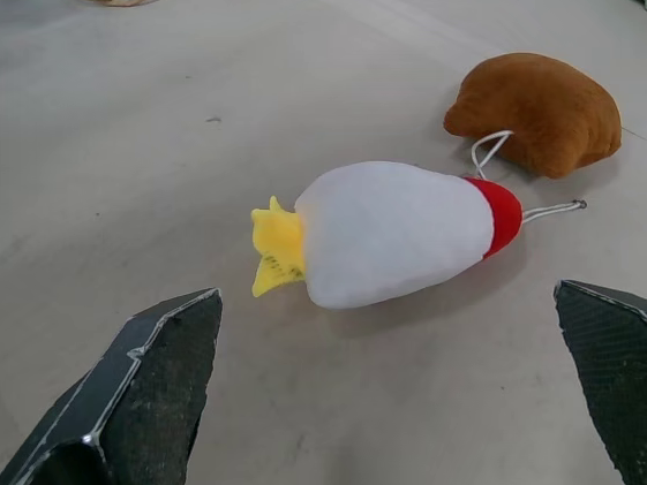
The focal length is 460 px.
If this photo were flipped vertically, top to bottom, would the white toy located at x=390, y=233 be on the right or left side of the brown toy located at x=540, y=112?
=> left
Which side should I shove the brown toy located at x=540, y=112 from, right or left, so it slides out of the frame across the closer side edge?
=> left
